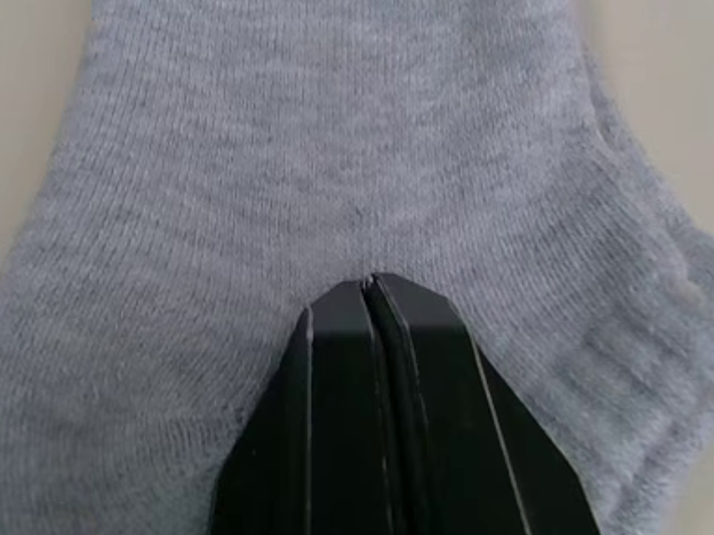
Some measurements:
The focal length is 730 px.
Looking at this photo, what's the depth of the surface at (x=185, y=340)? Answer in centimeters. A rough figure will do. 9 centimeters
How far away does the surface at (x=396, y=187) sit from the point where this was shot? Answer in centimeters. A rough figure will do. 10 centimeters
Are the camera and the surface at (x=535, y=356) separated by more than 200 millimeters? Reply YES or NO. NO
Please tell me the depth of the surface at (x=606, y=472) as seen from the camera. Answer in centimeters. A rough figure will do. 8 centimeters
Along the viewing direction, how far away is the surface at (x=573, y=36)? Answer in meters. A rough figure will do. 0.10 meters
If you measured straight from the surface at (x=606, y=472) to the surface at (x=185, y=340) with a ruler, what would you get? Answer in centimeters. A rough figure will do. 5 centimeters
